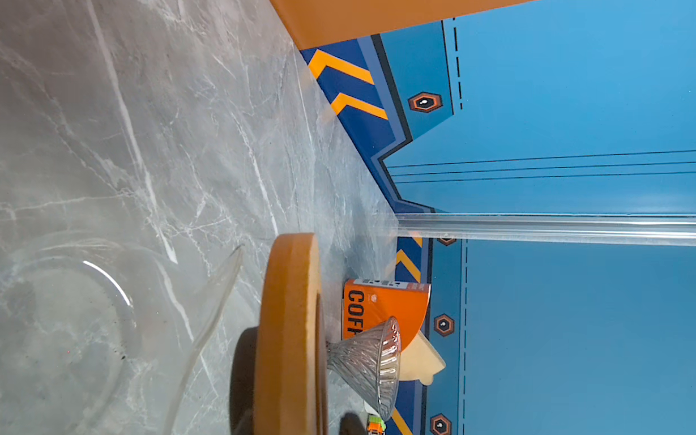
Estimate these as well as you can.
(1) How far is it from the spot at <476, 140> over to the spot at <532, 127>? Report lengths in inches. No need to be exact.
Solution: ~3 inches
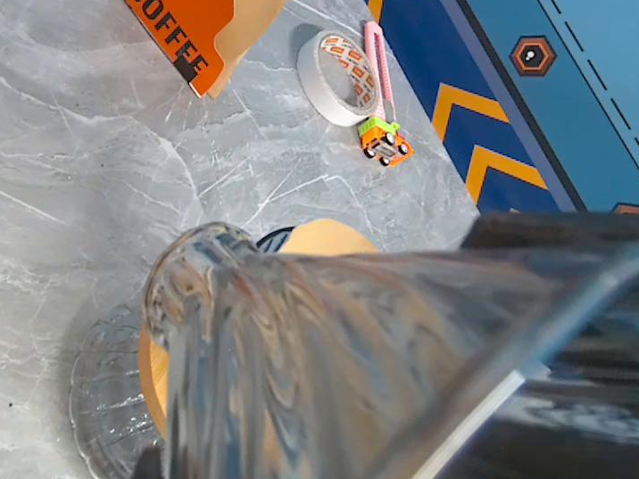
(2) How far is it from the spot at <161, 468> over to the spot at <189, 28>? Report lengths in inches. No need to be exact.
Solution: ~16 inches
